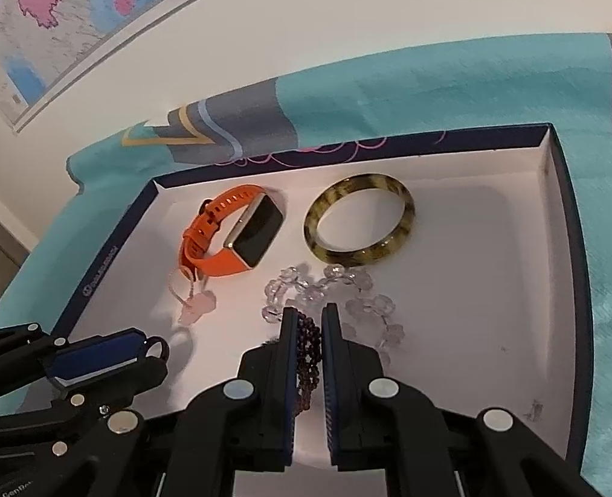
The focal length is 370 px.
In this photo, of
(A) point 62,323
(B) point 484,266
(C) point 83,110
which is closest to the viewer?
(B) point 484,266

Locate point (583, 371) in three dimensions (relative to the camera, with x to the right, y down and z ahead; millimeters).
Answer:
(85, 39, 86)

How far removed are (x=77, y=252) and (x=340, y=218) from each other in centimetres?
31.1

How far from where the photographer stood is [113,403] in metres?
0.144

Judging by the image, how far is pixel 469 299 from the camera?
14.6 centimetres

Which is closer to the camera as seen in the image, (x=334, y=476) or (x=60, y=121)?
(x=334, y=476)

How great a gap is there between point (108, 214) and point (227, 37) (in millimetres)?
240

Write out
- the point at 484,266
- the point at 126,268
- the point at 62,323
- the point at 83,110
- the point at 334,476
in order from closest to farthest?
1. the point at 334,476
2. the point at 484,266
3. the point at 62,323
4. the point at 126,268
5. the point at 83,110

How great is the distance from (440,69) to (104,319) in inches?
11.50

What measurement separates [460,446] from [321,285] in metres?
0.120

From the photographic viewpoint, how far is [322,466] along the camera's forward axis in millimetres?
128

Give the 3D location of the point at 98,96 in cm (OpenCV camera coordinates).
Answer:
(-26.2, -18.8, 38.4)

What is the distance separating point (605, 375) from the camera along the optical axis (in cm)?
9.9

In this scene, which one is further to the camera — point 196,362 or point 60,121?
point 60,121

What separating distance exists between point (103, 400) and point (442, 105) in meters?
0.264

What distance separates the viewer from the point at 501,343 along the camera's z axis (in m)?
0.128

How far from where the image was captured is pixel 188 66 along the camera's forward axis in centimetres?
30.7

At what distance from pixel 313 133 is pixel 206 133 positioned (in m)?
0.116

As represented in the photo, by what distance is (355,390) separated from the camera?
0.082 m

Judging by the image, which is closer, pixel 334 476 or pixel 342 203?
pixel 334 476

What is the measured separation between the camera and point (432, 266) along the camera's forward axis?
0.164m

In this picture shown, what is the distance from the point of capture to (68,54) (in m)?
0.336

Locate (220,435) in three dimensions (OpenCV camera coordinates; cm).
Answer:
(-1.7, 3.7, 6.6)
